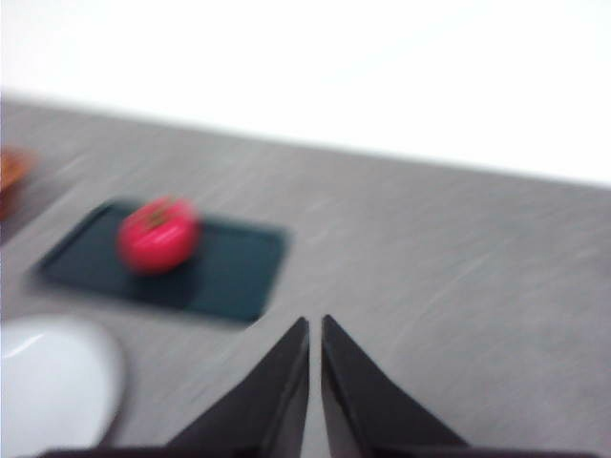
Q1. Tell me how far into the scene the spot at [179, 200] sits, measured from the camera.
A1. ~63.1 centimeters

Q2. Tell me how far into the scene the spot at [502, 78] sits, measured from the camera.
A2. ~69.2 centimeters

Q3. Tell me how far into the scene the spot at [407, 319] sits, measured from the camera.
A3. ~48.4 centimeters

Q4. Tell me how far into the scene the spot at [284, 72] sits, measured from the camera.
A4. ~74.1 centimeters

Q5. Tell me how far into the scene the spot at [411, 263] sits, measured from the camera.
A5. ~56.2 centimeters

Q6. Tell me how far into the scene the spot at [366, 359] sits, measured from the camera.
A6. ~9.5 centimeters

